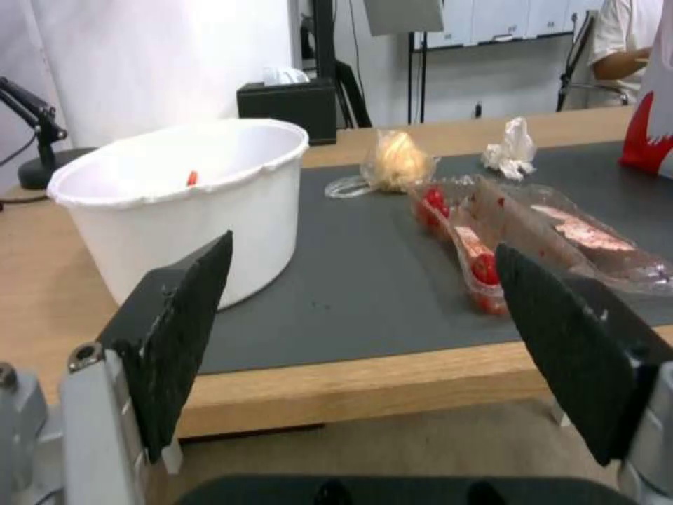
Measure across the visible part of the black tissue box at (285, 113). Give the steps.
Physical span ≈ 19.2 cm
Edge pixels: (240, 117), (336, 110)
Span in pixels = √((336 − 240)² + (117 − 110)²) = 96 px
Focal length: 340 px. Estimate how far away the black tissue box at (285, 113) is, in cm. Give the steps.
Distance from the camera = focal length × physical span / span in pixels = 340 × 19.2 / 96 = 68.0 cm
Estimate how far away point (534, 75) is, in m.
3.005
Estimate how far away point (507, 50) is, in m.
2.917
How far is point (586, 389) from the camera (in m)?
0.081
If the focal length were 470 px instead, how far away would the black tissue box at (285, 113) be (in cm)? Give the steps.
Distance from the camera = focal length × physical span / span in pixels = 470 × 19.2 / 96 = 94.0 cm
